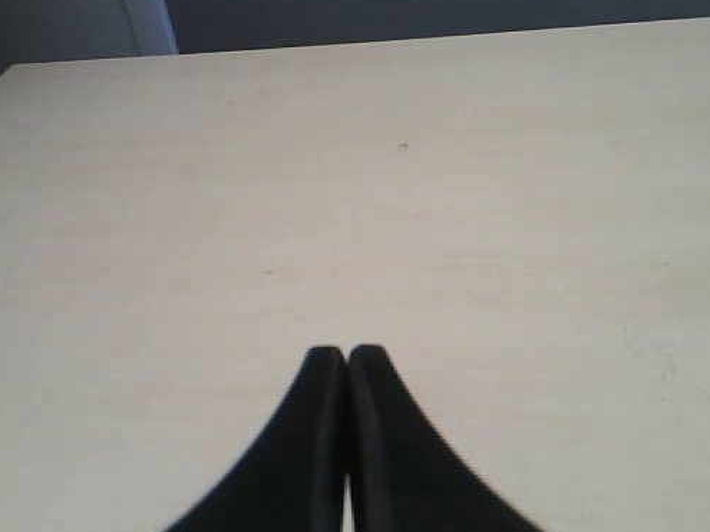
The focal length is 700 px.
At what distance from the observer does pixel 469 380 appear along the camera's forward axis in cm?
33.8

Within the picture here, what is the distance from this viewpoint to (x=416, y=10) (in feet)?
2.896

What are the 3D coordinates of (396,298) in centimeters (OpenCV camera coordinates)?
(2.3, 1.8, 38.8)

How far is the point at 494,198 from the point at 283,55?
31.4 centimetres

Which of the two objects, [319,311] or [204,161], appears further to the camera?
[204,161]

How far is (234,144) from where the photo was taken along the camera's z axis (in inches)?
21.24

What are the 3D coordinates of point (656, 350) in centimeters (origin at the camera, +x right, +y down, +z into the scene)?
(14.2, 3.9, 34.4)

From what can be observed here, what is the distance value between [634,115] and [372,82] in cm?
21.2

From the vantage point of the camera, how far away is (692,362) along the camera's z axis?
337 millimetres

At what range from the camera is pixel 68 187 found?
513 millimetres

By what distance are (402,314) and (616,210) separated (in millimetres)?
155

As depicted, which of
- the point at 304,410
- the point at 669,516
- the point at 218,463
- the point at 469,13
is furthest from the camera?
the point at 469,13

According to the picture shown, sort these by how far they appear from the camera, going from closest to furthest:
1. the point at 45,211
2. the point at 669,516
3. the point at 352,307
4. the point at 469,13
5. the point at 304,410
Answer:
the point at 304,410
the point at 669,516
the point at 352,307
the point at 45,211
the point at 469,13

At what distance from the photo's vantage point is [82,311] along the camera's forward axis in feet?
1.326

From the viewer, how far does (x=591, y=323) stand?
0.360 m

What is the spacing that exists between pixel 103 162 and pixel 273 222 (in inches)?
6.70

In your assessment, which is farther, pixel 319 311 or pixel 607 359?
pixel 319 311

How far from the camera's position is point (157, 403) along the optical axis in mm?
347

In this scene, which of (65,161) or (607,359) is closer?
(607,359)

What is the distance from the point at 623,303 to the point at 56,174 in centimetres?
40.6

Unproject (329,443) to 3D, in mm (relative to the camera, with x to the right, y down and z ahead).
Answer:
(-3, 21, 87)

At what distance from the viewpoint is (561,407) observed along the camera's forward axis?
0.323m

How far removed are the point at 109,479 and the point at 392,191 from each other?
0.810ft
